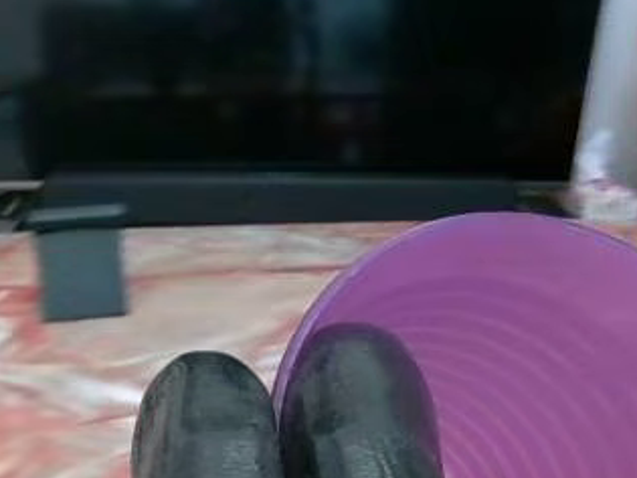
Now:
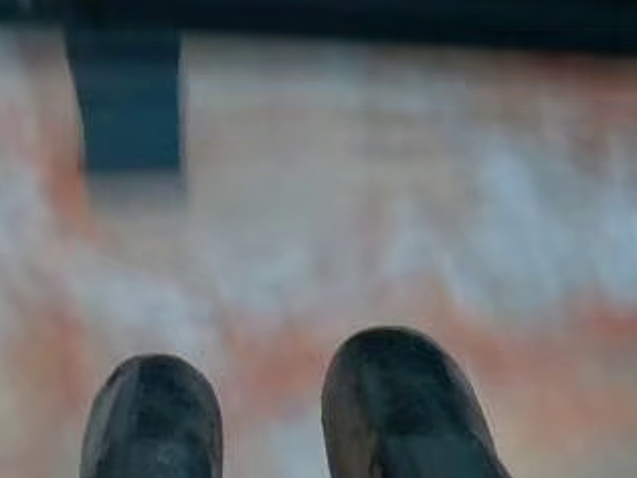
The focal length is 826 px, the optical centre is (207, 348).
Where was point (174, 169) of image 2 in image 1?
[119, 303]
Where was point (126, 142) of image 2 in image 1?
[80, 285]
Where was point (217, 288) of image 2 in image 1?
hidden
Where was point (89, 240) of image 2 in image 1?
[53, 357]
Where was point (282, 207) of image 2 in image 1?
[214, 327]
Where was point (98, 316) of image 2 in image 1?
[65, 406]
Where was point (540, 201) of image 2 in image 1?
hidden
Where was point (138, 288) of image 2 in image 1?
[97, 386]
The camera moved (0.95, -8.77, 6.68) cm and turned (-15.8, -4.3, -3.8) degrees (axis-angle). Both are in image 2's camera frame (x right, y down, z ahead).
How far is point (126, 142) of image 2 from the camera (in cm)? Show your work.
Match in image 1: (80, 285)
Lens distortion: small
Without the rotation = (80, 285) rotated by (15.8, 4.3, 3.8) degrees = (150, 40)
Disparity in y = 40 − 142 = -102 px
Pixels from centre = 40 − 348 = -308 px
Depth = (focal length × move down − pixels from centre × move ahead) ÷ disparity = (826 × (-8.77) − (-308) × 6.68) ÷ (-102) = (-7244.02 − (-2057.44)) ÷ (-102) = -5186.58 ÷ (-102) = 50.8 cm
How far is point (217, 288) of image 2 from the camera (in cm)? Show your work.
Match in image 1: hidden, so can't triangulate
Estimated depth ≈ 42.7 cm
